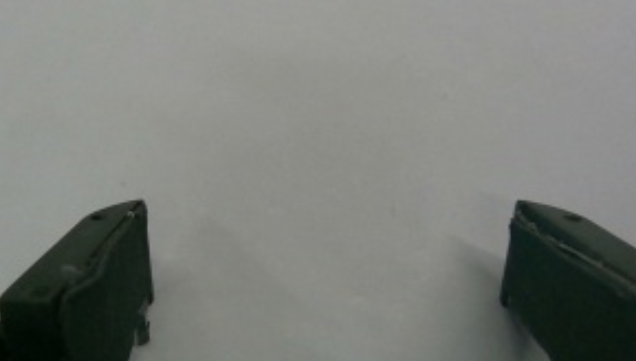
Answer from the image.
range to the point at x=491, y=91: 142 mm.
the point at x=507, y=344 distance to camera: 104 mm.
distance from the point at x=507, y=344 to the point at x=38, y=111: 132 mm.
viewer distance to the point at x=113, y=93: 133 mm.
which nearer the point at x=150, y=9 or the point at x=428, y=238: The point at x=428, y=238.
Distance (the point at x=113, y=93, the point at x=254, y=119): 41 mm.
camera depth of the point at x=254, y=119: 131 mm.
